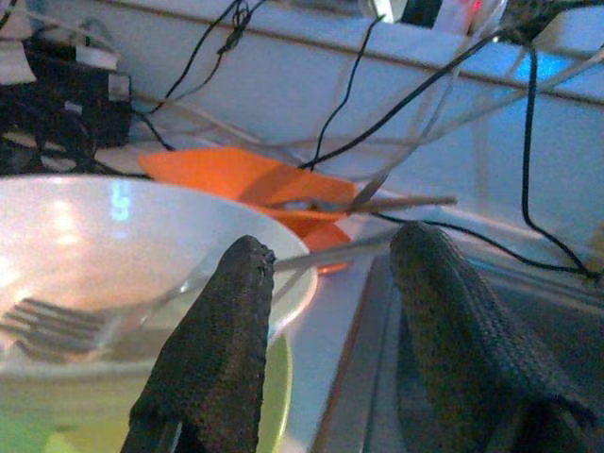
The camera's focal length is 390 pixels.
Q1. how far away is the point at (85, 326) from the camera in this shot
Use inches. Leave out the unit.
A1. 6.7

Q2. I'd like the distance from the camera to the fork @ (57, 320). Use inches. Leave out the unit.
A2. 6.6

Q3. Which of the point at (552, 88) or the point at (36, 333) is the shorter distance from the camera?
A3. point at (36, 333)

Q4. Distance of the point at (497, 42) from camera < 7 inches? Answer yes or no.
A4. no

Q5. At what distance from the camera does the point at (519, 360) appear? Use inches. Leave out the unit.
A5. 2.2

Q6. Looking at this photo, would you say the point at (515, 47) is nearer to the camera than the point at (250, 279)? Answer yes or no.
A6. no

